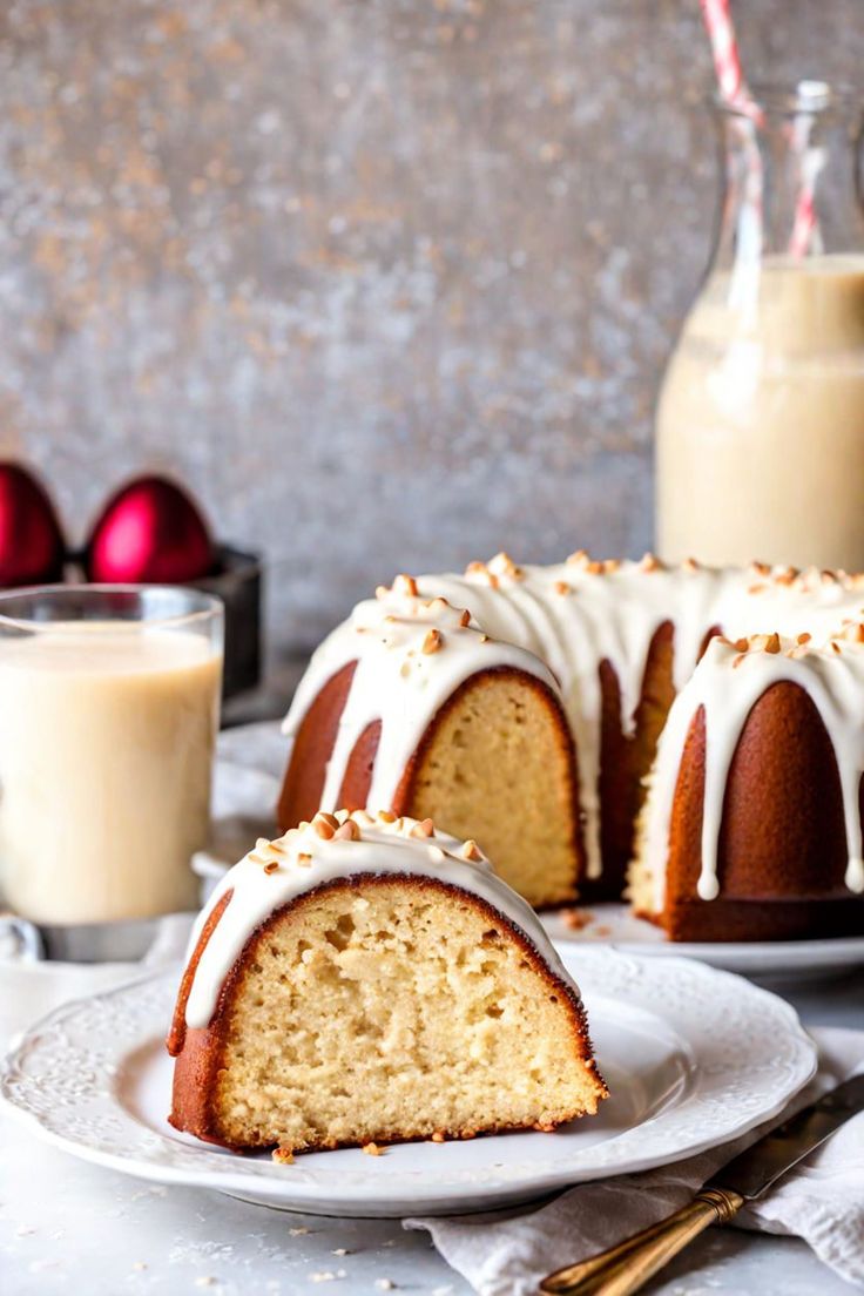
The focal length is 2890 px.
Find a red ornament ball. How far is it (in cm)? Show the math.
Pixel: (149, 537)
Opposite edges: (87, 546), (208, 531)
Span in pixels = sqrt((208 - 87)**2 + (546 - 531)**2) = 122 px
Real span ~ 4.9 cm
Depth = focal length * real span / span in pixels = 2890 * 4.9 / 122 = 116.1 cm
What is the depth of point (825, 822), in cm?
84.2
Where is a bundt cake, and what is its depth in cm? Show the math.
Pixel: (375, 997)
Opposite edges: (180, 985), (580, 1008)
Span in pixels = sqrt((580 - 180)**2 + (1008 - 985)**2) = 401 px
Real span ~ 9.8 cm
Depth = focal length * real span / span in pixels = 2890 * 9.8 / 401 = 70.6 cm
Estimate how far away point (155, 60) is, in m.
1.300
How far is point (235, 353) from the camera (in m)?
1.354
